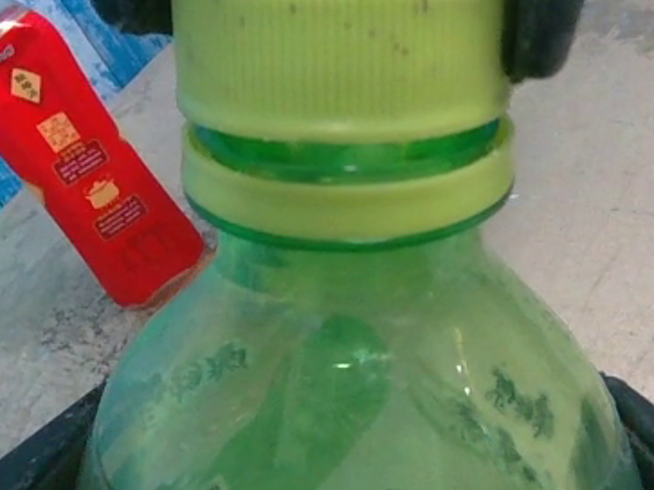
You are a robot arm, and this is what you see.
- What's the range from the camera to the green bottle at 352,462? In inches, please.
- 2.6 inches
- Which is closer to where the photo was taken from, point 406,83 or point 24,89?
- point 406,83
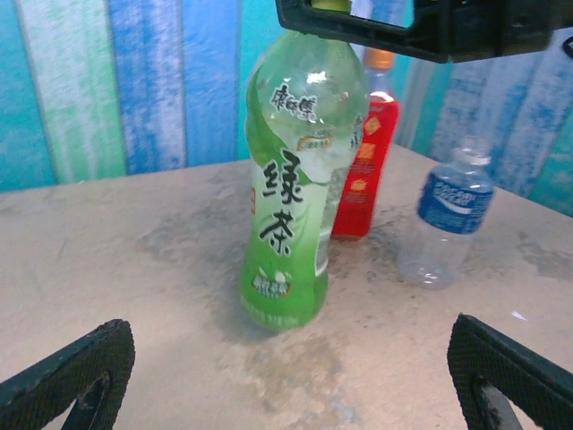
- What's the range from the camera to the tall green bottle at 286,197? In inches, please.
- 8.0 inches
- Which is closer to where the photo was taken from, the red bottle at 363,170 or point 275,288?
- point 275,288
